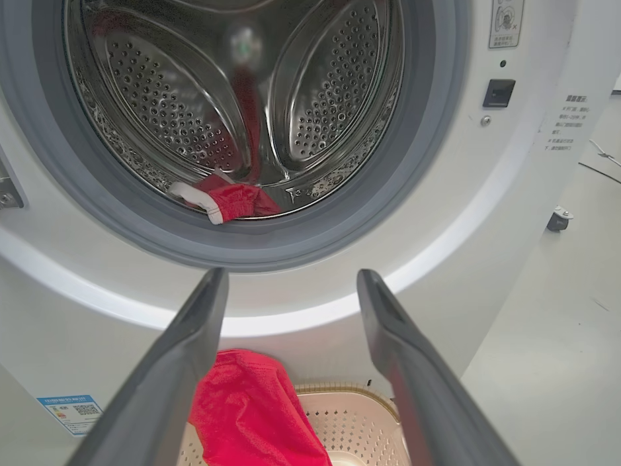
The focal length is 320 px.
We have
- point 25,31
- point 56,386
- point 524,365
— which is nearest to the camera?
point 25,31

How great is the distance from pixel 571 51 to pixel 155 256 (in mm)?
376

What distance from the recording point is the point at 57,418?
385 millimetres

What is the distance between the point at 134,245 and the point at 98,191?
61 mm

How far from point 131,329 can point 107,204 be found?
13.2 centimetres

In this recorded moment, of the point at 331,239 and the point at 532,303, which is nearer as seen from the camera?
the point at 331,239

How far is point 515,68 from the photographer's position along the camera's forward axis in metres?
0.238

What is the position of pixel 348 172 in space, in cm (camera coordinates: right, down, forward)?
(3.5, -5.5, 29.9)

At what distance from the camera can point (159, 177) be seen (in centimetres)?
28.7

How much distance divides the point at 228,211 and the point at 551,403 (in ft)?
2.215

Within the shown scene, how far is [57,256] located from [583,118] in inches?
17.97

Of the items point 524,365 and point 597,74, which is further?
point 524,365

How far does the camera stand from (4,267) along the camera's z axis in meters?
0.277

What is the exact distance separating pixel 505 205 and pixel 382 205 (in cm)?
11.1

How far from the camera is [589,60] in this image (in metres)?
0.224

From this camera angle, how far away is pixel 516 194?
0.291 meters

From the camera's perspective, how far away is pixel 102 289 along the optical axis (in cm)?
31.1

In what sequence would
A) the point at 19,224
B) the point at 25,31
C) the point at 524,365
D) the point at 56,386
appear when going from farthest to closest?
1. the point at 524,365
2. the point at 56,386
3. the point at 19,224
4. the point at 25,31

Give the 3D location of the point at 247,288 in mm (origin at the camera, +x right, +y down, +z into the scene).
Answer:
(-67, 59, 342)

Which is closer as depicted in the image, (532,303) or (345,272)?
(345,272)

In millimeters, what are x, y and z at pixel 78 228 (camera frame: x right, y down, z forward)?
(-207, -5, 278)

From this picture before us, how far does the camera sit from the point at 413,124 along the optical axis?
0.258m

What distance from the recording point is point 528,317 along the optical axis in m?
0.748
